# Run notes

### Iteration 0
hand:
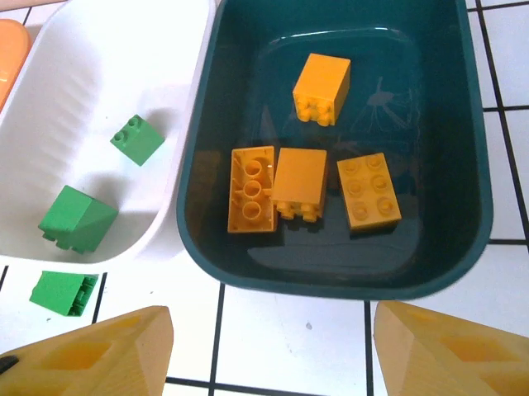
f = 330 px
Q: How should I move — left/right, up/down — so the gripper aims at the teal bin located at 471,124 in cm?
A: right: 10.8 and up: 3.3
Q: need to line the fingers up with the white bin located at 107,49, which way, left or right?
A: left
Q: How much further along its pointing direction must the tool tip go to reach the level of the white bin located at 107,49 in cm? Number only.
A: 28.8

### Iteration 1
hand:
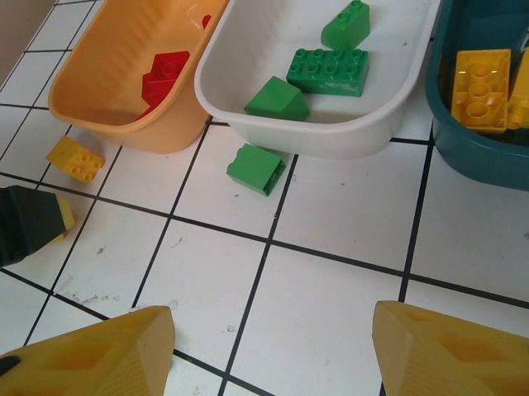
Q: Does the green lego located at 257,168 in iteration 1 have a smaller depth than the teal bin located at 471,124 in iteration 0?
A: No
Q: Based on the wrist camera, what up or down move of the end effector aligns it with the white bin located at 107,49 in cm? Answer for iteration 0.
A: up: 6.4
